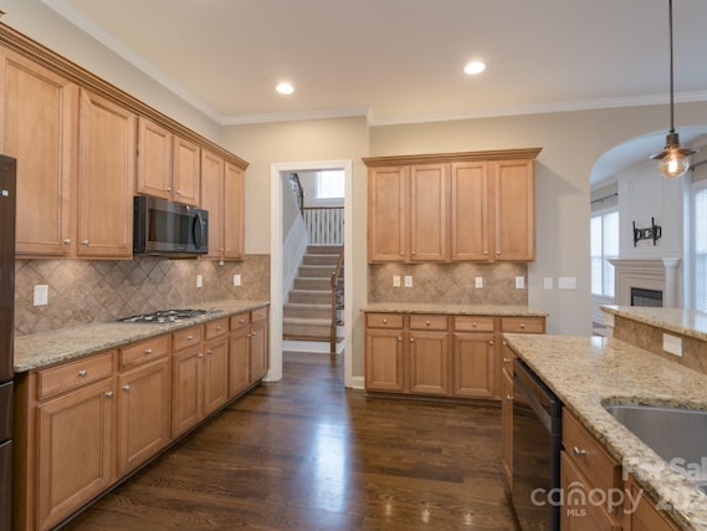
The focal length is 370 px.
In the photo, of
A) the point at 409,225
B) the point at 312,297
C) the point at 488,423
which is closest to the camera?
the point at 488,423

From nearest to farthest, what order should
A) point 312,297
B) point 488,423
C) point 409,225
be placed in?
point 488,423 < point 409,225 < point 312,297

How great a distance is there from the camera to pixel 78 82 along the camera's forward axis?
231 cm

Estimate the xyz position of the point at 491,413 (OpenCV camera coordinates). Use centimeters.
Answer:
(133, 143, 362)

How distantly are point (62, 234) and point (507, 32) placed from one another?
3.39m

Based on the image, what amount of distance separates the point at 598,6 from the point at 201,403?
421 centimetres

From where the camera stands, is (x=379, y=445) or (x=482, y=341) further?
(x=482, y=341)

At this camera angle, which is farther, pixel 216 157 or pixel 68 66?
pixel 216 157

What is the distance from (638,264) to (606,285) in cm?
164

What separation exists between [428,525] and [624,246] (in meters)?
6.95

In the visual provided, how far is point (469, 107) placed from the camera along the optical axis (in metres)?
4.21

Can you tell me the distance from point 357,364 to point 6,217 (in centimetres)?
335

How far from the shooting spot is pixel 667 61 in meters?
3.21

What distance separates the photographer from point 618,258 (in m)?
7.29

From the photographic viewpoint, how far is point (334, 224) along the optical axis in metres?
9.27

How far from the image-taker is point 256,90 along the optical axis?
3.82 m

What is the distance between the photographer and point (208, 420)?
335cm

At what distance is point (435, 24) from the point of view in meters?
2.77

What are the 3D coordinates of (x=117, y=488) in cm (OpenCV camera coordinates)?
(-149, 141, 236)

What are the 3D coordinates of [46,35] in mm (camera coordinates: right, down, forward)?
(-2054, -1538, 2496)

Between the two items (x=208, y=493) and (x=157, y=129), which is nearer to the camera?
(x=208, y=493)

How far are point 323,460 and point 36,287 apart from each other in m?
2.22

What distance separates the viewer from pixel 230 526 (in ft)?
6.72
